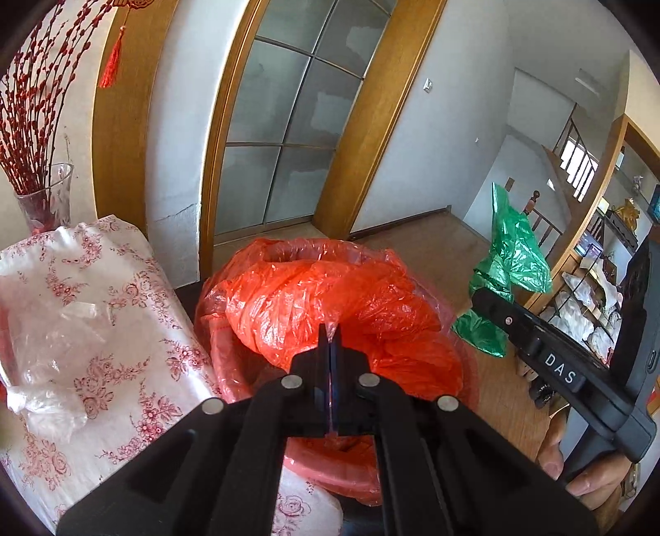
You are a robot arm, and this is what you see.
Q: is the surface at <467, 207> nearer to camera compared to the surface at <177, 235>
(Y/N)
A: N
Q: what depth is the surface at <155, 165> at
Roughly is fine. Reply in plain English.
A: The surface at <155, 165> has a depth from the camera of 56 cm.
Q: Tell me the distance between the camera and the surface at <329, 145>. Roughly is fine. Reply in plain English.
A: The camera's distance to the surface at <329, 145> comes out to 143 cm.
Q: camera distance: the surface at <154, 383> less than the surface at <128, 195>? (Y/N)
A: Y
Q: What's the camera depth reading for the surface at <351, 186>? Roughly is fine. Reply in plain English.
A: The camera is separated from the surface at <351, 186> by 150 cm.
